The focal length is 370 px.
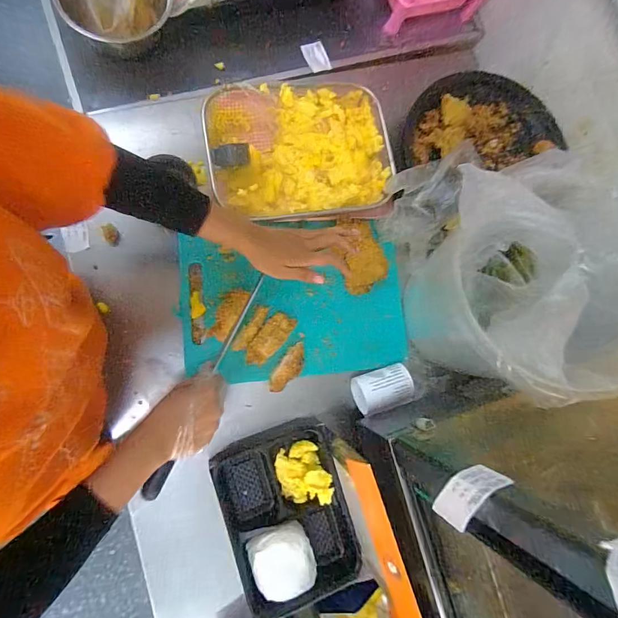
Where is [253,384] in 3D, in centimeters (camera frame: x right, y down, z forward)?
(-9.2, 11.3, 58.2)

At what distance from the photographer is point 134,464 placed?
1.268 feet

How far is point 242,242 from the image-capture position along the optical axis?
1.546 feet

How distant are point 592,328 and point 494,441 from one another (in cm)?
18.2

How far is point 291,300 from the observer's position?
0.59 metres

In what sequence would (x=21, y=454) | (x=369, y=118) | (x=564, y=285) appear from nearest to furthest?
(x=21, y=454), (x=564, y=285), (x=369, y=118)

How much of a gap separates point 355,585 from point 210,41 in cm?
88.3

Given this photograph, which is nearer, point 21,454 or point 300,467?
point 21,454

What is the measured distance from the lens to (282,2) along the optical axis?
0.60 m

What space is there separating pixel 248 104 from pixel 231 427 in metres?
0.50

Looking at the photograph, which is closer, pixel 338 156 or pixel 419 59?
pixel 338 156

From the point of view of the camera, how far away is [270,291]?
0.58 m

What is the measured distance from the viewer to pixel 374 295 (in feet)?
2.02

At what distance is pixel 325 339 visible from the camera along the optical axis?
607 mm

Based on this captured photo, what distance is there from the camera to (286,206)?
558 millimetres

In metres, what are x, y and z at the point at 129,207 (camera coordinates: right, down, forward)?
(-0.213, -0.121, 0.408)

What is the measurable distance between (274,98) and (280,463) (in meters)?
0.55

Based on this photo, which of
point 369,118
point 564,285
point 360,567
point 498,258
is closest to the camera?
point 564,285

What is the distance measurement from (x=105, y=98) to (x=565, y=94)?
34.17 inches

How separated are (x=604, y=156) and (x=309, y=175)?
50.0cm

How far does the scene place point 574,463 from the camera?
435mm

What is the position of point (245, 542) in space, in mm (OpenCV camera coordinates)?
(-93, 316, 530)

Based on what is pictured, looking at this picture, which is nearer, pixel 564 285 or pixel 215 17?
pixel 564 285
